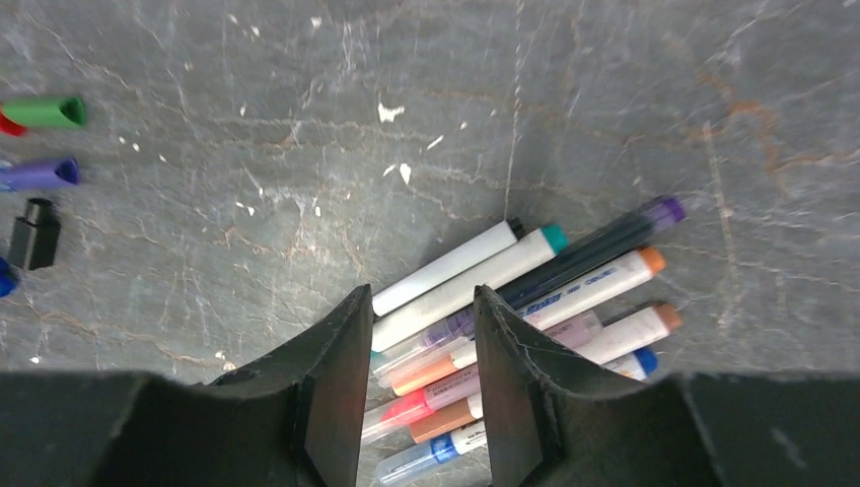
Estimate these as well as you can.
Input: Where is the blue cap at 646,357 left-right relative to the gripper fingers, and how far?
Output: 3.5 inches to the right
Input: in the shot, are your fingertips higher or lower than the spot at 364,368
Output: higher
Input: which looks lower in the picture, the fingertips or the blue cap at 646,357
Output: the blue cap at 646,357
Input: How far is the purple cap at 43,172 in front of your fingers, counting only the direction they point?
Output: roughly 2.6 inches
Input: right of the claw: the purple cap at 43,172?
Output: no
